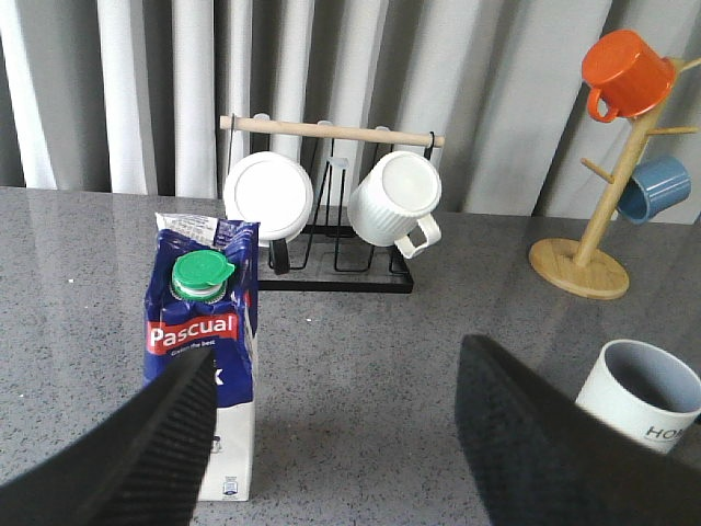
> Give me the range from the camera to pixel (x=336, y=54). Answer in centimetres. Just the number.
70.1
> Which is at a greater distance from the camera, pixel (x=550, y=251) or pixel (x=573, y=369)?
pixel (x=550, y=251)
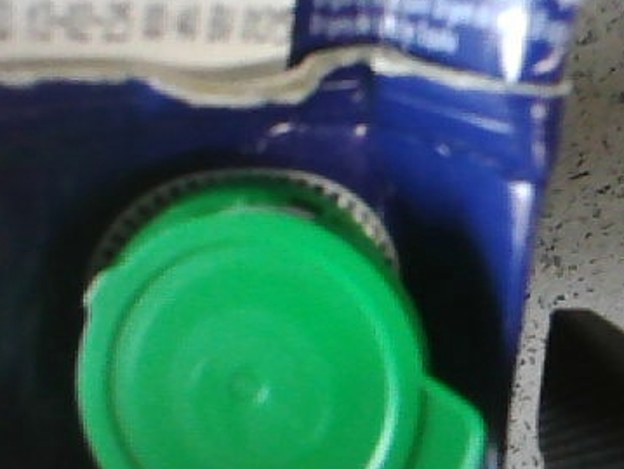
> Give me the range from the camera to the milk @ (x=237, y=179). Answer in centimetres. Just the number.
8.3
